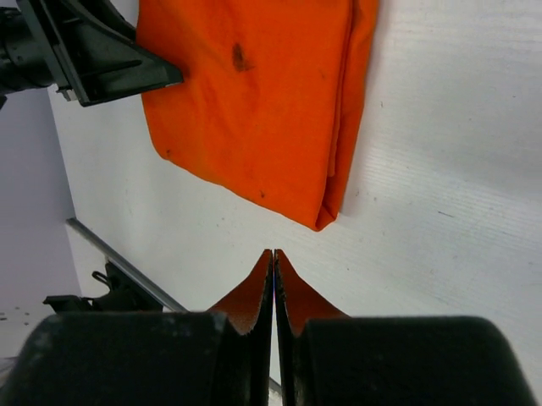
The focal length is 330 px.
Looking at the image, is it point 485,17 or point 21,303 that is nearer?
point 485,17

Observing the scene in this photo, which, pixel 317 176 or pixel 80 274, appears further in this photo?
pixel 80 274

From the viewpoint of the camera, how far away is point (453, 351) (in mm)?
32

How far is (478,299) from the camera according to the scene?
0.702 feet

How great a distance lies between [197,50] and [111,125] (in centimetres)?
27.4

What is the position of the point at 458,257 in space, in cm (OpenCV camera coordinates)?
(11.7, 3.2, 21.5)

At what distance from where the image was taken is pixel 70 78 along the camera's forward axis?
26.5cm

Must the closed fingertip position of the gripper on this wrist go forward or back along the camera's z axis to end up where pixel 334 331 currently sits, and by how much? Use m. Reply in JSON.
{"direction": "back", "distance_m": 0.116}

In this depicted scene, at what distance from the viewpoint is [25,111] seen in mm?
633

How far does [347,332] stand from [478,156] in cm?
19.6

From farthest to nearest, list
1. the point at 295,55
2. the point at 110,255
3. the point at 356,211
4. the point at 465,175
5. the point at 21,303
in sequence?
the point at 21,303 → the point at 110,255 → the point at 356,211 → the point at 295,55 → the point at 465,175

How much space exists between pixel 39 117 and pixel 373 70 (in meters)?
0.697

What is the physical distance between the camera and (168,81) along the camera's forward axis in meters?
0.283

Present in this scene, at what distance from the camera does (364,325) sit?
3.3cm

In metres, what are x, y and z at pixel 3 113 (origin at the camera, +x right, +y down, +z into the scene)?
(-0.508, -0.176, 0.610)

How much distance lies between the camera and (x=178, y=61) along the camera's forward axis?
0.292 meters

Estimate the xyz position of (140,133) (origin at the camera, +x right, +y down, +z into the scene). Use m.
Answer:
(-0.179, -0.098, 0.432)

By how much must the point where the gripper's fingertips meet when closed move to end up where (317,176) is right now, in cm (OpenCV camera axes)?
(2.9, -4.0, 8.2)

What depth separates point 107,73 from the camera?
277 millimetres

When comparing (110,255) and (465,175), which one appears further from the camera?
(110,255)

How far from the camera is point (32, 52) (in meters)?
0.269

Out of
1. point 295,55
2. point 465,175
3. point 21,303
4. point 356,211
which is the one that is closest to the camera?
point 465,175

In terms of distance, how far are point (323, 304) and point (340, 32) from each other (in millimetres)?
171

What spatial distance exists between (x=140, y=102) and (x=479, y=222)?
1.271 feet

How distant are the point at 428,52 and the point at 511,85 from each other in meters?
0.048

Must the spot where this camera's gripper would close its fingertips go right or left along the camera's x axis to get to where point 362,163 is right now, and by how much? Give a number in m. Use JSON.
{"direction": "right", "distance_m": 0.062}

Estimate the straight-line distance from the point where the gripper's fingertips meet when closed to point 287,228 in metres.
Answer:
0.160
